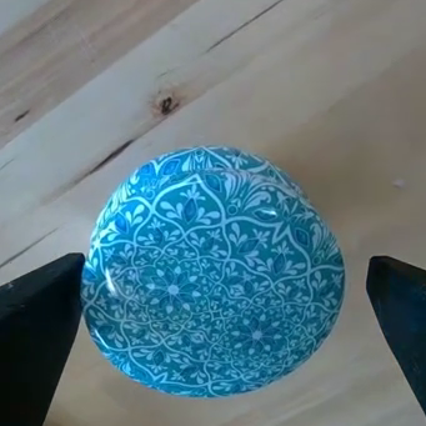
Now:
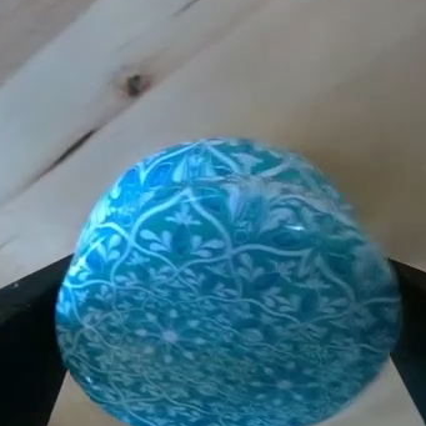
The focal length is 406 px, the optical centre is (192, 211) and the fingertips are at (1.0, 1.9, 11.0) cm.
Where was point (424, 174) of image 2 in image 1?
[386, 182]
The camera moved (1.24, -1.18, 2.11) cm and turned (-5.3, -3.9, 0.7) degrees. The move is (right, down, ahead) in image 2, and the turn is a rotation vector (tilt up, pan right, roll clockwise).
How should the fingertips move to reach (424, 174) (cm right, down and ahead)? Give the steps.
Match in image 1: (386, 182)
Lens distortion: small
Without the rotation = (386, 182) rotated by (5.3, 3.9, -0.7) degrees = (423, 139)
Shift in y = 139 − 174 = -35 px
Pixels from centre = 139 − 211 = -72 px
Depth = (focal length × move down − pixels from centre × move ahead) / shift = (406 × (-1.18) − (-72) × 2.11) / (-35) = (-479.08 − (-151.92)) / (-35) = -327.16 / (-35) = 9.3 cm
Right of the camera = (x − centre x) × depth / focal length = (424 − 192) × 9.3 / 406 = 5.3 cm
Down from the camera = (y − centre y) × depth / focal length = (174 − 211) × 9.3 / 406 = -0.8 cm
Offset = (right, down, depth) − fingertips = (5.3, -0.8, 9.3) − (1.0, 1.9, 11.0) = (4.3, -2.7, -1.7) cm
Between the fingers? no
